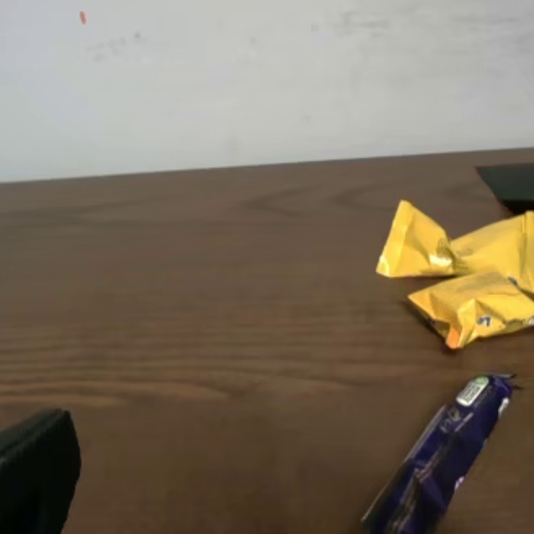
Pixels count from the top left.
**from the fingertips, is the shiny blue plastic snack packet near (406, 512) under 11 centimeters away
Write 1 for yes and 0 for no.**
0

